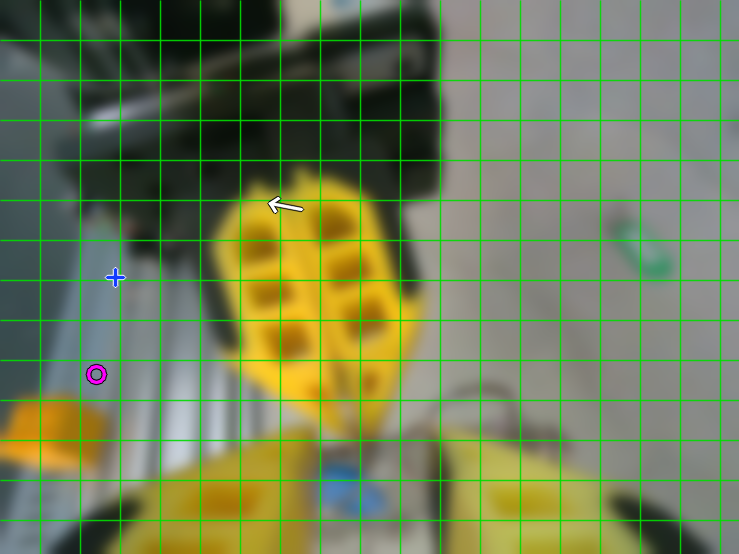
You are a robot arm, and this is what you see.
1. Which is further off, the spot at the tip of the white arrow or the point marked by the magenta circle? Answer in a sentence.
Measured from the camera, the farther of the spot at the tip of the white arrow and the point marked by the magenta circle is the point marked by the magenta circle.
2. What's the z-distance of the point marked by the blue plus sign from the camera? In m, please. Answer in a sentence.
Relative to the camera, the point marked by the blue plus sign sits at a depth of 0.365 meters.
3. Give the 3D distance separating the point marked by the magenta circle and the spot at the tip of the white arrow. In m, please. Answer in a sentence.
The segment joining the point marked by the magenta circle and the spot at the tip of the white arrow has a length of 0.281 meters.
